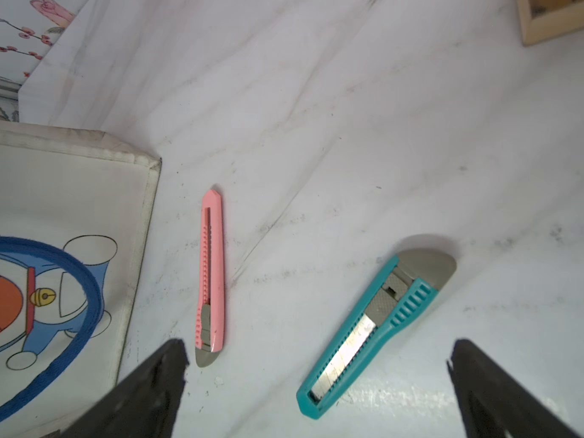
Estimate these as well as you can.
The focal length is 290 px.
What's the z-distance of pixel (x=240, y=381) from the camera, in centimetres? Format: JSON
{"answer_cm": 28.1}
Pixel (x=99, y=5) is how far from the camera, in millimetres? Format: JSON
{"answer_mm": 429}
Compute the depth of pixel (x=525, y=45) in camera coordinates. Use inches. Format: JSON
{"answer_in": 5.7}
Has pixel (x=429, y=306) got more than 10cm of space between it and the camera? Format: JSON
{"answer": true}
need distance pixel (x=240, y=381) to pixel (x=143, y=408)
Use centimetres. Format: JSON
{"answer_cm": 21.9}
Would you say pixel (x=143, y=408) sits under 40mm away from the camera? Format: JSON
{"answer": false}
